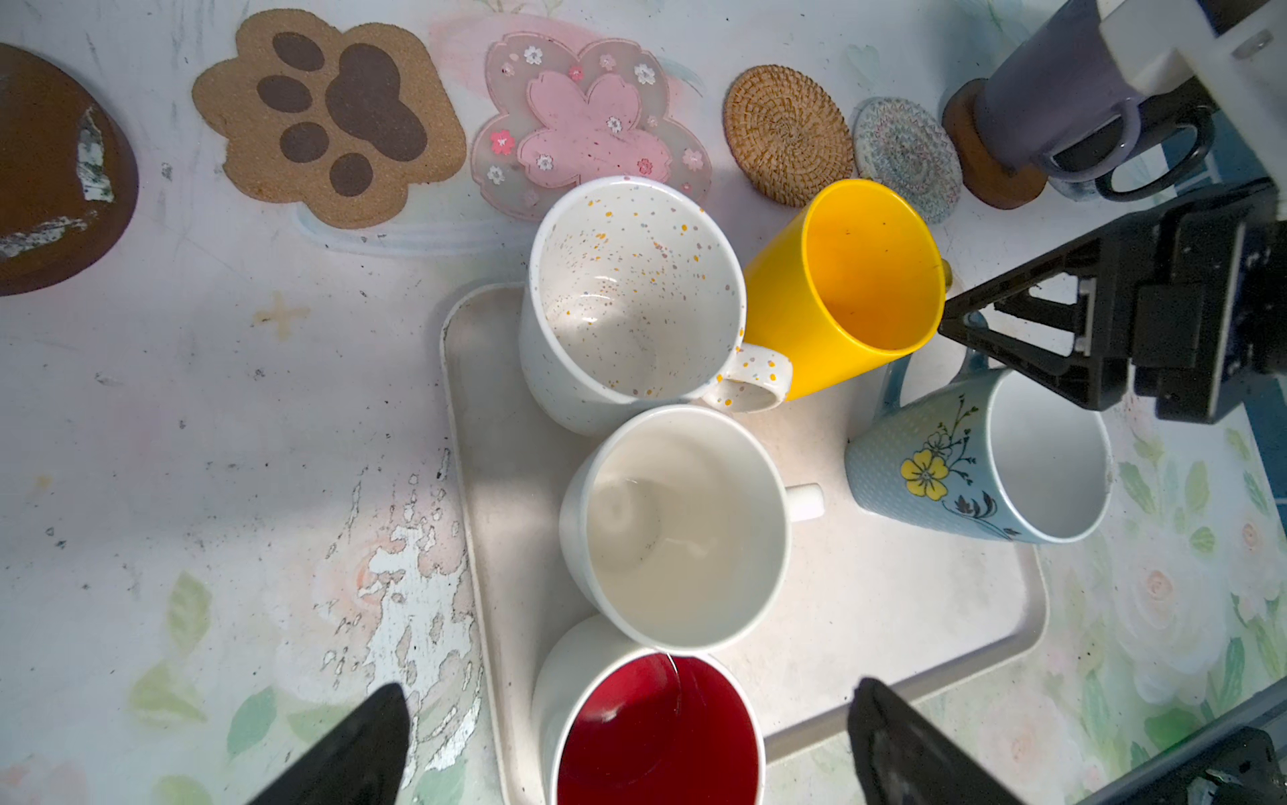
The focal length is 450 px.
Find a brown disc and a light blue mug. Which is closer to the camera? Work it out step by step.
Brown disc: pixel (990, 176), depth: about 37.7 cm
Light blue mug: pixel (976, 467), depth: about 20.4 cm
Depths: 20.4 < 37.7
Closer: light blue mug
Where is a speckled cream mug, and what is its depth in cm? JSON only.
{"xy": [635, 300], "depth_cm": 25.8}
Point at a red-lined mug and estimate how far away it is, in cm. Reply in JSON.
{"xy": [655, 732], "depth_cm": 23.7}
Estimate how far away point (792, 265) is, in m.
0.199
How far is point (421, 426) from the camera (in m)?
0.234
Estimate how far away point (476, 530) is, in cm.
23.2
